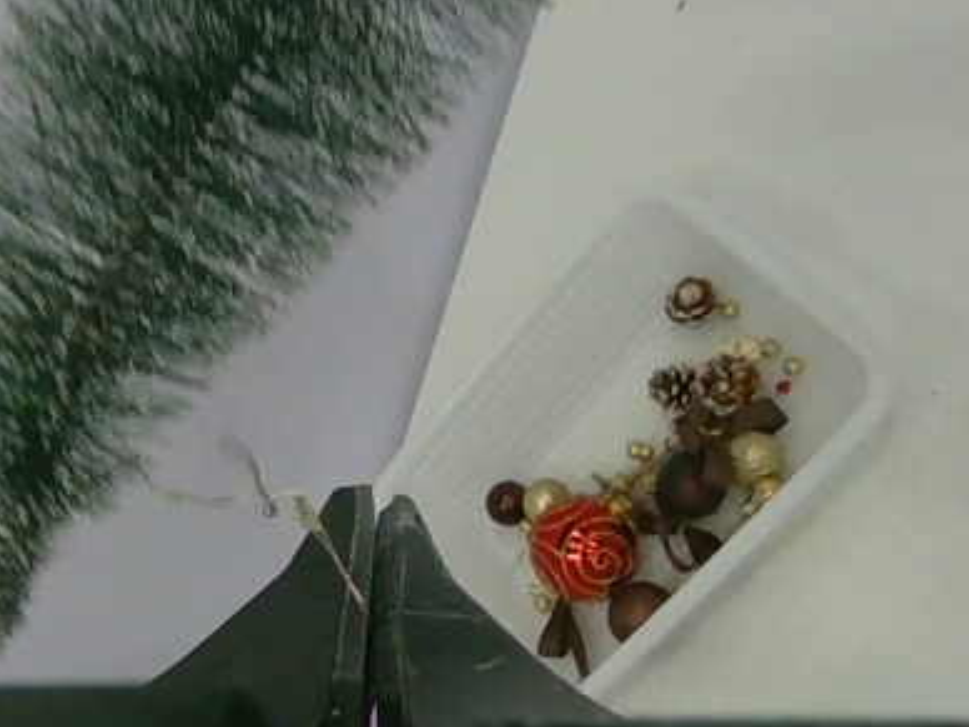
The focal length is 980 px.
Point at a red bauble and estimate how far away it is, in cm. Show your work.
Pixel: (583, 545)
Endpoints: (544, 515), (613, 584)
Apparent size = √((613 − 544)² + (584 − 515)²) = 98 px
Actual size ≈ 6.6 cm
Depth = focal length × actual size / apparent size = 980 × 6.6 / 98 = 66.0 cm
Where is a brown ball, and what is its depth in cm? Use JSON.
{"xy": [505, 500], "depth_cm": 78.0}
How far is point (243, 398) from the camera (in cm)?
84.9
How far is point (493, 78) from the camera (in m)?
0.995
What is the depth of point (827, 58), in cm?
73.3
